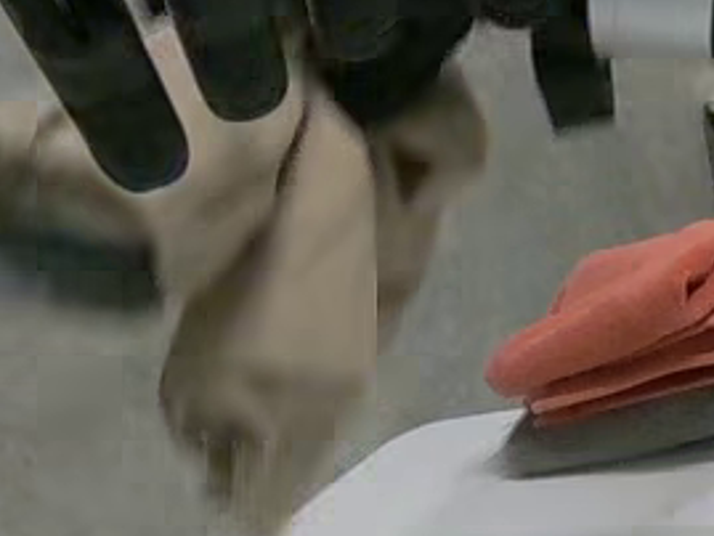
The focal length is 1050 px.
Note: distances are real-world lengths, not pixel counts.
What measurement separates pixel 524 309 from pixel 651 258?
21.64 inches

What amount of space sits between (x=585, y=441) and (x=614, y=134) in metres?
0.867

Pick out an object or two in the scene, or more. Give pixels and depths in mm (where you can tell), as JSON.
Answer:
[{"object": "orange folded cloth", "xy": [670, 309], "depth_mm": 609}, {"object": "beige cloth", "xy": [285, 264]}]

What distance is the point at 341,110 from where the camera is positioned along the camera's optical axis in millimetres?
397

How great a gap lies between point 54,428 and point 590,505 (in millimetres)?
375

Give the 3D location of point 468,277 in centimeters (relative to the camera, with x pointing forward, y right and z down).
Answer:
(115.2, 12.3, 1.0)

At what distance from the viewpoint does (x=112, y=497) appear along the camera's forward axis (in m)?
0.781

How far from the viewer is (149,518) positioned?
2.618 ft

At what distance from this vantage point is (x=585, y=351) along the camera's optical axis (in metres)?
0.661

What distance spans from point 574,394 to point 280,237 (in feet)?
1.178

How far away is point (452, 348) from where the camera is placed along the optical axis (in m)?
1.106

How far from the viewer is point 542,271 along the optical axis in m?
1.264

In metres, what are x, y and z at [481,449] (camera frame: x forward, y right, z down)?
(0.848, 0.102, 0.149)

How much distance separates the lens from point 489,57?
127.2cm

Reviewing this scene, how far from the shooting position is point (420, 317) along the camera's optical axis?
1.080 meters
